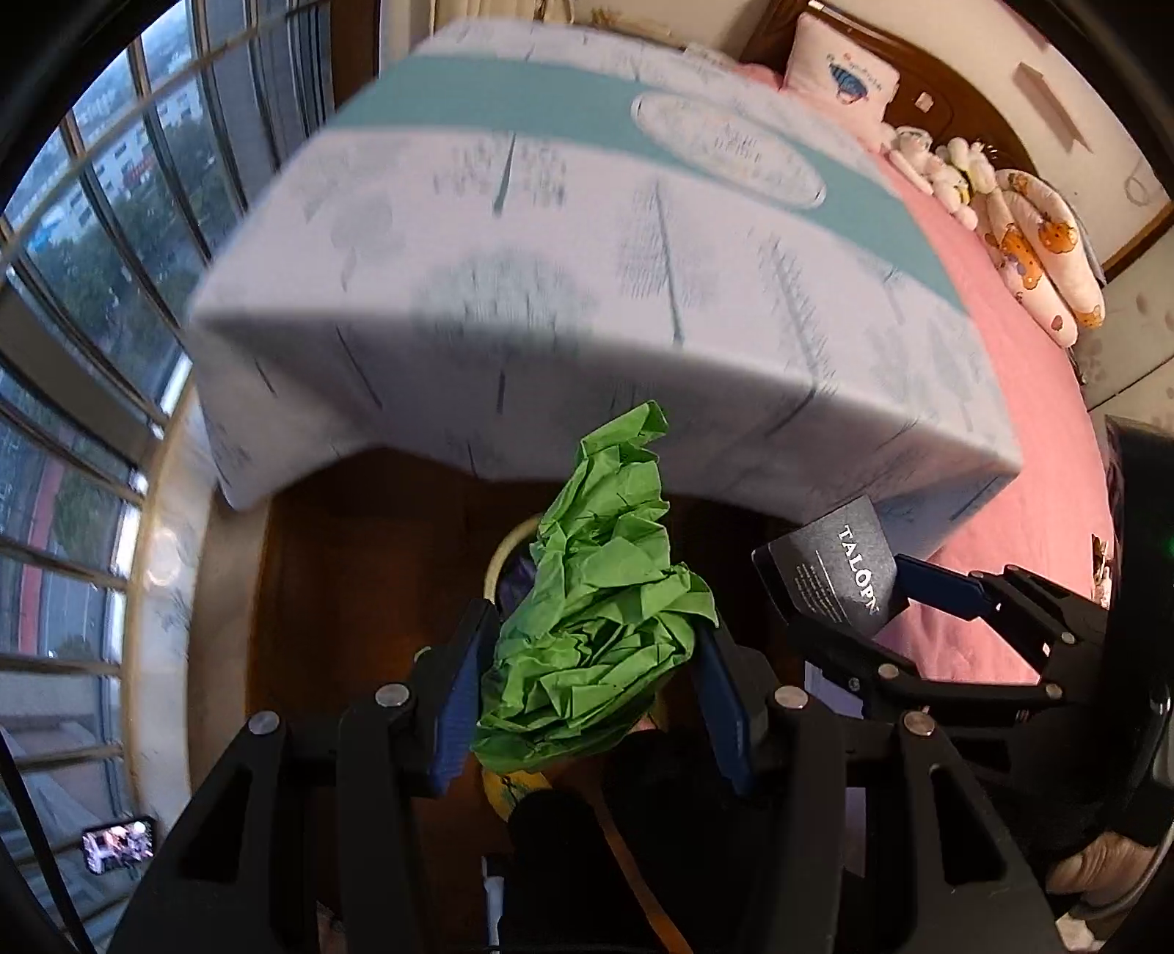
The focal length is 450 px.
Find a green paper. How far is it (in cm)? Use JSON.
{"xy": [601, 630], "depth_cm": 10.6}
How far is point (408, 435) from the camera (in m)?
0.313
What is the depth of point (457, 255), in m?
0.208
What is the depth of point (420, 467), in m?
0.851
